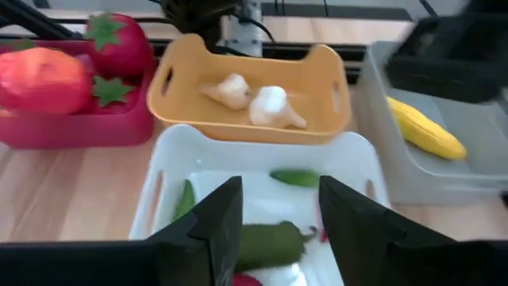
In the eye-in-hand camera, the up/down gap between the gripper's aim and the green pepper @ <270, 243> is 11 cm down.
From the viewpoint of this photo, the green pepper @ <270, 243> is 23 cm away.
